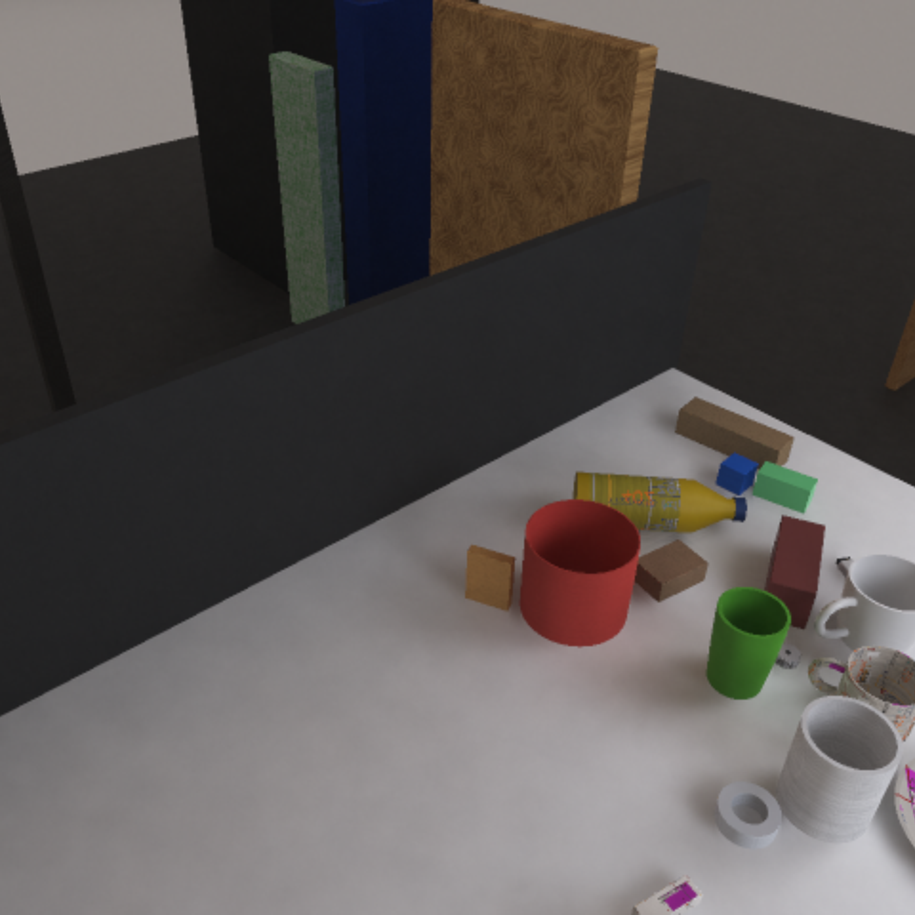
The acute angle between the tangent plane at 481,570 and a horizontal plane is 90°.
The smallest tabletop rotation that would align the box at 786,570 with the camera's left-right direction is 69°.
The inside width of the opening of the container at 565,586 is 12 cm.
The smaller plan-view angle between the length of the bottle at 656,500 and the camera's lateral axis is 4°.
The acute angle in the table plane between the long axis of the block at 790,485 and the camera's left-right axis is 33°.
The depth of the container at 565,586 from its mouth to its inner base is 10 cm.
